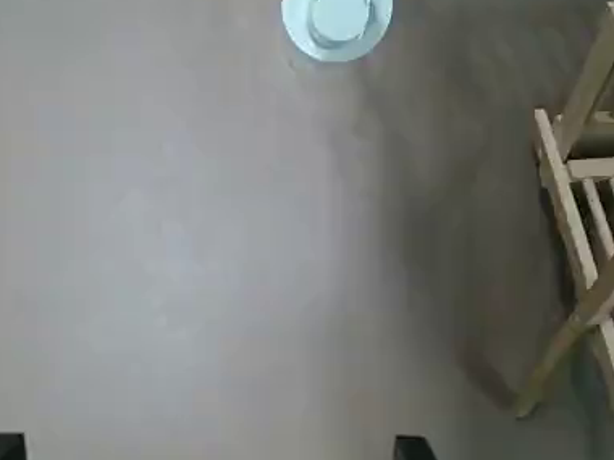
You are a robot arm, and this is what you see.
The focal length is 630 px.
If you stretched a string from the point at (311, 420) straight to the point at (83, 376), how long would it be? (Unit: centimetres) 23.7
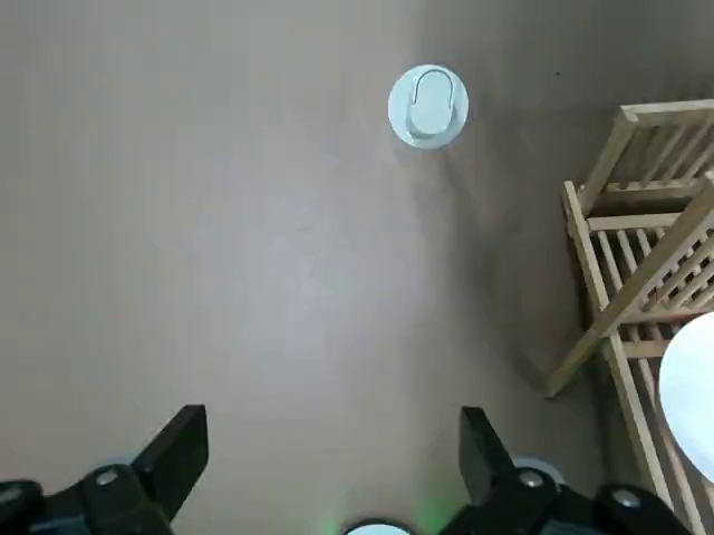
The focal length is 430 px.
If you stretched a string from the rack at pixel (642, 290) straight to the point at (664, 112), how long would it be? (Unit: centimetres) 18.0
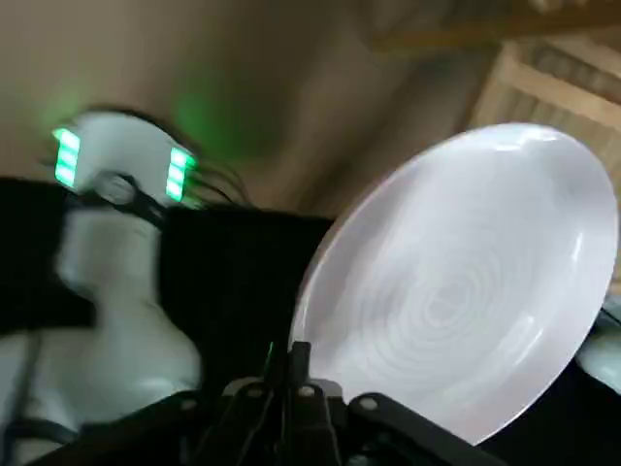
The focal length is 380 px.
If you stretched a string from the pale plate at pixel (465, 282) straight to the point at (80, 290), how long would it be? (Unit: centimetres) 42.9
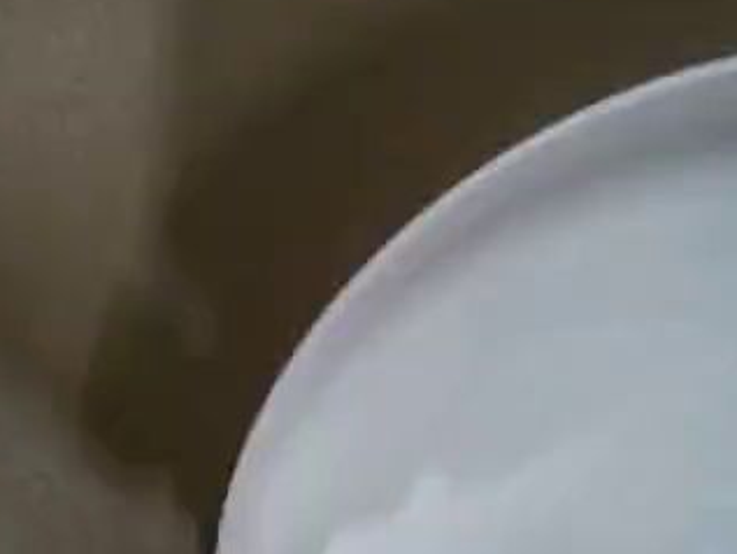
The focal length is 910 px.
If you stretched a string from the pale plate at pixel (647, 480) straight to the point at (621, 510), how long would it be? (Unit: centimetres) 0.7
